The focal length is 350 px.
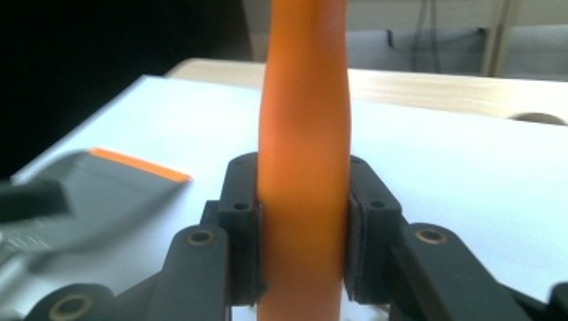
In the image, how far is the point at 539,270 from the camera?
230 millimetres

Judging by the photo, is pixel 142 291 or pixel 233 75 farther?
pixel 233 75

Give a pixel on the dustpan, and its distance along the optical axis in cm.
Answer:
(84, 194), 38.3 cm

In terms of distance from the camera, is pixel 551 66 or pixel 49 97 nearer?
pixel 49 97

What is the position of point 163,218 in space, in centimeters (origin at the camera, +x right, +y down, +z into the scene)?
(-11.7, 5.6, 33.3)

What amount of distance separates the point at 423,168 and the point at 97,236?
311mm

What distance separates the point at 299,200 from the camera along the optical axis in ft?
0.265

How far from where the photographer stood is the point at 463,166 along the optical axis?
304 mm

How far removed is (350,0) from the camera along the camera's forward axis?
139.5 centimetres

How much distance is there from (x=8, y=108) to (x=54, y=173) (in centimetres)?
59.8

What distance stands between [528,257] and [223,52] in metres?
1.261

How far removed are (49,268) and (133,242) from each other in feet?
0.275

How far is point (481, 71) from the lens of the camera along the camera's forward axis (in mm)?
1420

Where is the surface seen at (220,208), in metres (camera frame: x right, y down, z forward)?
(-0.014, 0.011, 0.076)

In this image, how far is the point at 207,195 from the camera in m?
0.343

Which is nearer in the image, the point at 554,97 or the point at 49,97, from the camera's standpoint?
the point at 554,97

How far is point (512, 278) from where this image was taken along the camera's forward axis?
0.753 ft

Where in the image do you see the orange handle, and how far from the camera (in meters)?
(304,129), 0.078 meters

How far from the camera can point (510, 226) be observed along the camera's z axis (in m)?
0.256
